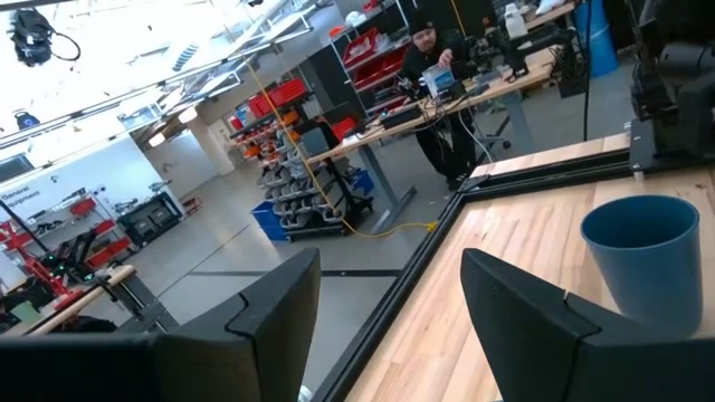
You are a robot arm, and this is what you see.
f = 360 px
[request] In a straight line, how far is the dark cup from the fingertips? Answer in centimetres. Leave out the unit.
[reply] 37.2
